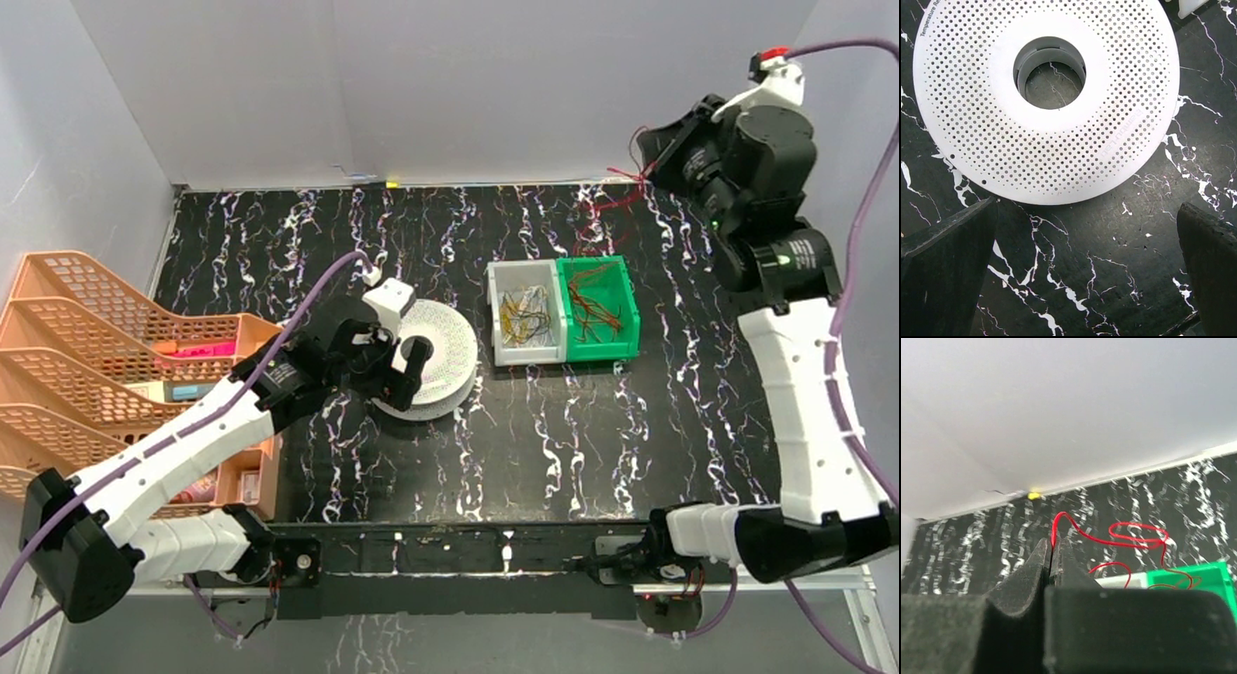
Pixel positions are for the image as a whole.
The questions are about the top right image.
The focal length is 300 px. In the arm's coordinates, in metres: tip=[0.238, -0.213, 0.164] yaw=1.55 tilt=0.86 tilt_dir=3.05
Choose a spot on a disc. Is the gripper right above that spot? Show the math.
Disc: at (1114, 126)
Spot straight below the gripper: (1078, 192)
Offset right in the image ≈ 0.027 m
Offset up in the image ≈ 0.050 m
Image right, in the arm's axes = (cos(yaw), sin(yaw)) = (cos(1.55), sin(1.55)) = (0.021, 1.000)
Image up, in the arm's axes = (-sin(yaw), cos(yaw)) = (-1.000, 0.021)
Move = offset right · image right + offset up · image up = 0.027 · (0.021, 1.000) + 0.050 · (-1.000, 0.021) = (-0.049, 0.028) m
Goal = tip + move = (0.238, -0.213) + (-0.049, 0.028) = (0.189, -0.185) m
Distance to move = √((-0.049)² + 0.028²) = 0.056 m
Lined up (within 0.02 m)? 0.056 ≥ 0.02, so no
